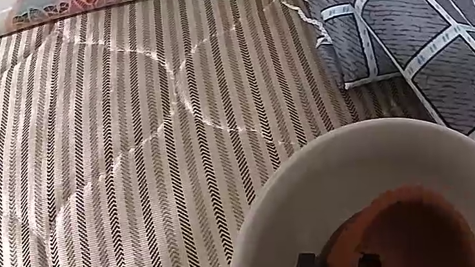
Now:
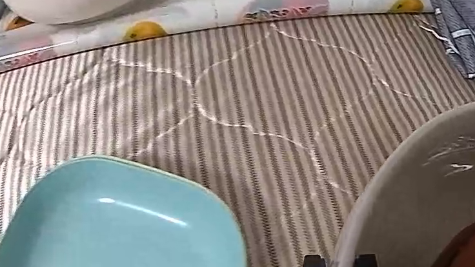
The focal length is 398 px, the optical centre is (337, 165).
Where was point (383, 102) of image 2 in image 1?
[176, 145]
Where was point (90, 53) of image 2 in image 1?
out of view
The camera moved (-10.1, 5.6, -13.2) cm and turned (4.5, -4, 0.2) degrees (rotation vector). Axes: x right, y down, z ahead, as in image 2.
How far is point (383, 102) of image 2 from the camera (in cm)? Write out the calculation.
In image 1: (176, 145)
Lens distortion: too large to triangulate
Depth by eye ≈ 31.6 cm
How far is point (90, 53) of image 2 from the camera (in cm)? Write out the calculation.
In image 1: out of view, so can't triangulate
Depth by eye ≈ 28.5 cm
